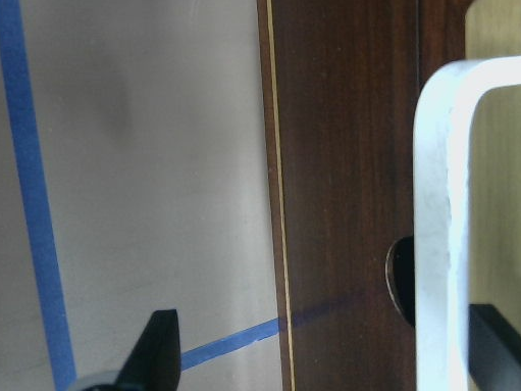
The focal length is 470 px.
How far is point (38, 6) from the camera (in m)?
0.21
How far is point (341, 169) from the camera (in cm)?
21.4
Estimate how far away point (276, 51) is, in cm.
24.7
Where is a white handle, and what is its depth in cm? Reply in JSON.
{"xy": [451, 95], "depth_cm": 11.9}
